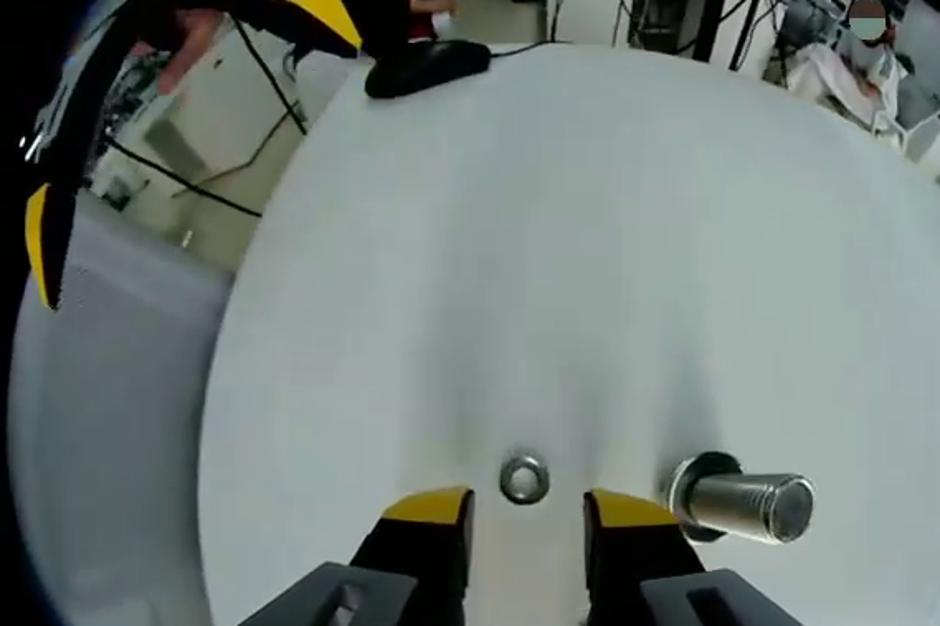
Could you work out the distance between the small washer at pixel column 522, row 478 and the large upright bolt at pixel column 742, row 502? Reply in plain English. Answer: Straight-line distance, the small washer at pixel column 522, row 478 to the large upright bolt at pixel column 742, row 502: 8.1 cm.
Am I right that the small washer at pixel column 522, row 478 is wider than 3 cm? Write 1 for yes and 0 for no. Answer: 0
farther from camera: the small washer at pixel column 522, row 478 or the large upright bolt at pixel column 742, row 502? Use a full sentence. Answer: Of the small washer at pixel column 522, row 478 and the large upright bolt at pixel column 742, row 502, the more distant from the viewpoint is the small washer.
